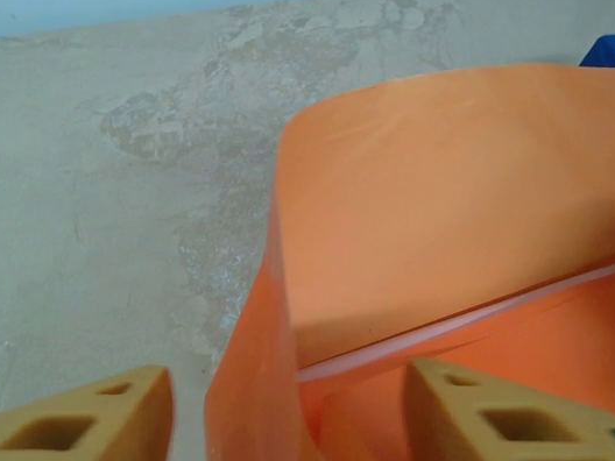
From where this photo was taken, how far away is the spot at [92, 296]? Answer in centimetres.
27.3 cm.
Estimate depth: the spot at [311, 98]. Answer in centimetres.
39.2 cm.
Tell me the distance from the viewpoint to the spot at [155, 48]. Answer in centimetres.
41.1 cm.
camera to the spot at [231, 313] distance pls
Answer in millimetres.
277 mm.
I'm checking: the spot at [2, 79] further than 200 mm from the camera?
Yes.
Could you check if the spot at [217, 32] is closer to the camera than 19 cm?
No.
